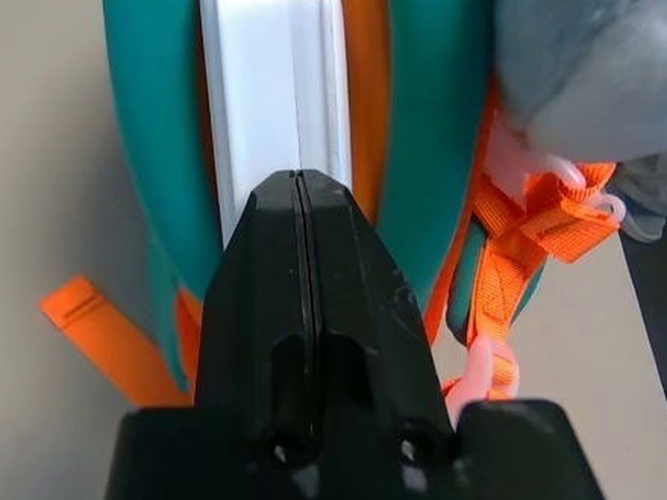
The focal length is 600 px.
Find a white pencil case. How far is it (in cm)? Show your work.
Location: (278, 70)
Endpoints: (210, 98), (345, 85)
Size in pixels = sqrt((345 - 210)^2 + (98 - 85)^2) = 136 px
Actual size ≈ 2.6 cm
Depth = focal length * actual size / size in pixels = 600 * 2.6 / 136 = 11.5 cm
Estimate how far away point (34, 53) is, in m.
0.394
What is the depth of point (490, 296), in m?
0.198
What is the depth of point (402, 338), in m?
0.075
